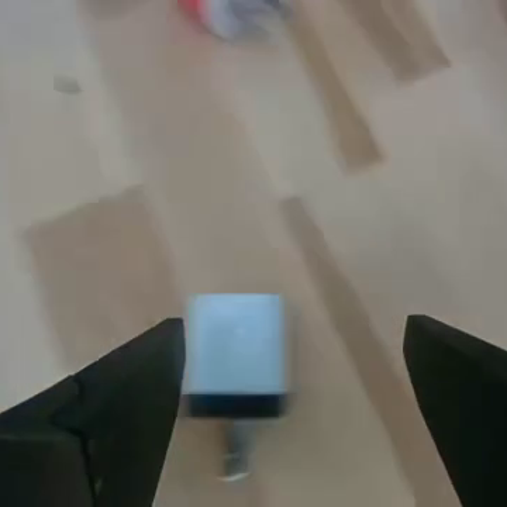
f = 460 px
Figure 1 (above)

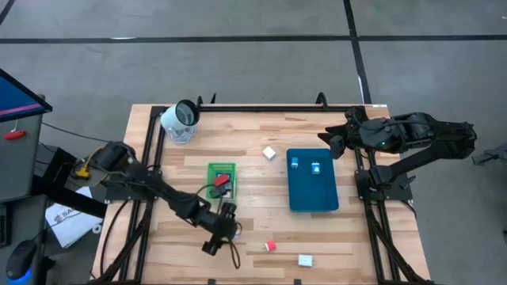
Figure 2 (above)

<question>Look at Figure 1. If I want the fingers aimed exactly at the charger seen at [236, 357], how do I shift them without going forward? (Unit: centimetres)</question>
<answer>1.7cm to the left and 1.8cm down</answer>
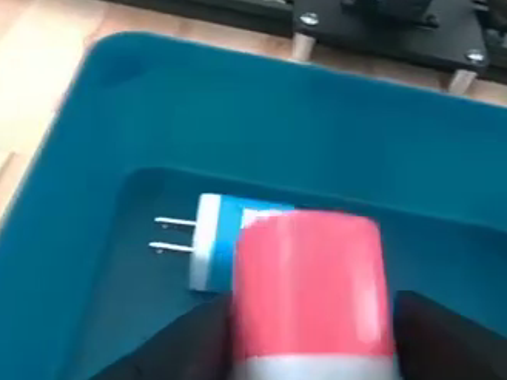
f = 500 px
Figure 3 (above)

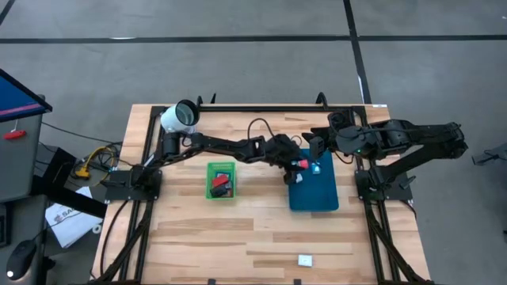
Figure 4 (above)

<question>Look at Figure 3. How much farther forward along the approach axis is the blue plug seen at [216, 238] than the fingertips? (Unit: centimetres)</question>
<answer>around 8.3cm</answer>
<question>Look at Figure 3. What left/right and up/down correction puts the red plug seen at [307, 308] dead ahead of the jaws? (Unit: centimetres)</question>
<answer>0.4cm to the left and 1.1cm up</answer>
